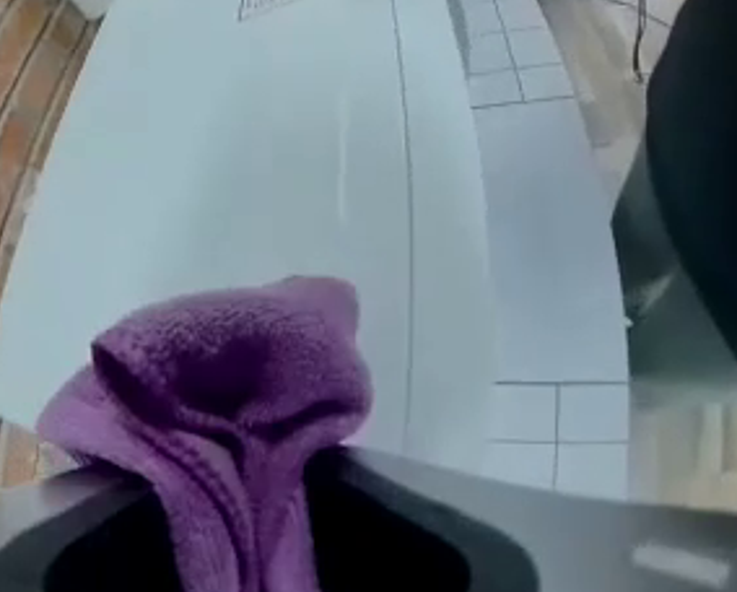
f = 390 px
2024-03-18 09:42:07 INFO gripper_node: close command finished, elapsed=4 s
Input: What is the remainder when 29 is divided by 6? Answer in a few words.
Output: The remainder is 5.
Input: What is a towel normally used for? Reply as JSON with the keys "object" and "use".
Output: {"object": "towel", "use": "drying or wiping things"}
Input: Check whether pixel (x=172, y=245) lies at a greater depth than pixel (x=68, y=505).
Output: Yes.
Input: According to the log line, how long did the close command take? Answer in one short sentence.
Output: The close command took 4 s.
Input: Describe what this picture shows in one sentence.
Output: A purple cloth is bunched up between the dark jaws of a gripper, above a pale, smooth surface with thin dark lines on it.
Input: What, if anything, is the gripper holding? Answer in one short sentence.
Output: The gripper is holding a purple cloth.
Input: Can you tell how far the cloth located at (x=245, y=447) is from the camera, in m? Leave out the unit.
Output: 0.092
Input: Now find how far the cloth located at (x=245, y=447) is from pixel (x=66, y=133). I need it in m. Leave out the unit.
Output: 0.288
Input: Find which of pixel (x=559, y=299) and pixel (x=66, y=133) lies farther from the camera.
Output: pixel (x=559, y=299)
